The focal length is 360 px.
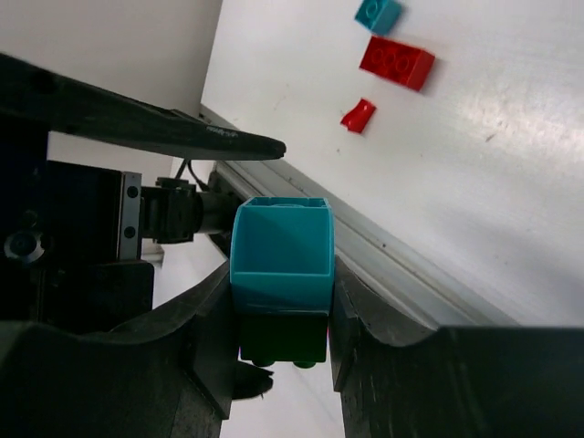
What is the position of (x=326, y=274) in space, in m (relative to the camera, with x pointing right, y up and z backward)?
(0.008, -0.018, -0.112)

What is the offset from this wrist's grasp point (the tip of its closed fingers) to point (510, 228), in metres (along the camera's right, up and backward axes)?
(0.156, 0.010, -0.104)

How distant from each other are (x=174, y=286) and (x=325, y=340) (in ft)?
2.38

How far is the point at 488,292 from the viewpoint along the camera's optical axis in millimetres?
264

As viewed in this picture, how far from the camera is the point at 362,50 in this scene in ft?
1.20

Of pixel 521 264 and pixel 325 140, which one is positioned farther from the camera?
pixel 325 140

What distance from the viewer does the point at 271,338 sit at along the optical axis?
12.1cm

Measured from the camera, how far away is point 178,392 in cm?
6.6

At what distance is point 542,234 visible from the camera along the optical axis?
0.778 ft

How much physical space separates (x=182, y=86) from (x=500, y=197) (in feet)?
2.10

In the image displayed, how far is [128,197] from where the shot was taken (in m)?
0.18

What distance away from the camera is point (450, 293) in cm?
29.1

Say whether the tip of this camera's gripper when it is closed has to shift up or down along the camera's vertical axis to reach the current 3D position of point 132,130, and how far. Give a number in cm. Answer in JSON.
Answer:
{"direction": "up", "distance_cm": 4.8}

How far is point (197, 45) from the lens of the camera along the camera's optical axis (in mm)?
690

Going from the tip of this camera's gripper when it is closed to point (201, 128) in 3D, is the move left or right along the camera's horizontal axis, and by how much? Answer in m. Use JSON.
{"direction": "left", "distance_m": 0.029}

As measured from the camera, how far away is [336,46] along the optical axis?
1.304ft

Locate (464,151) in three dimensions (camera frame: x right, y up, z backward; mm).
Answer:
(130, 51, -280)

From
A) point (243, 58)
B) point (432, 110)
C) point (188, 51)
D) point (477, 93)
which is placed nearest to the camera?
point (477, 93)

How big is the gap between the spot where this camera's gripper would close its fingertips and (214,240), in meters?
0.50

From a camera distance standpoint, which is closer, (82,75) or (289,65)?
(289,65)

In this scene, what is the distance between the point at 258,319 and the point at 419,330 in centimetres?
6.3

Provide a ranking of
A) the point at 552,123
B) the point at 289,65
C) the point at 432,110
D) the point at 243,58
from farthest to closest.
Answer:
the point at 243,58
the point at 289,65
the point at 432,110
the point at 552,123

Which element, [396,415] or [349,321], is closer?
[396,415]

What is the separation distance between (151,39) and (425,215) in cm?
60.3

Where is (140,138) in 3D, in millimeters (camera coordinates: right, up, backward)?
(-55, 27, -123)

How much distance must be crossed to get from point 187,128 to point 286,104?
1.197 ft

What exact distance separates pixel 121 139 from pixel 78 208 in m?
0.06
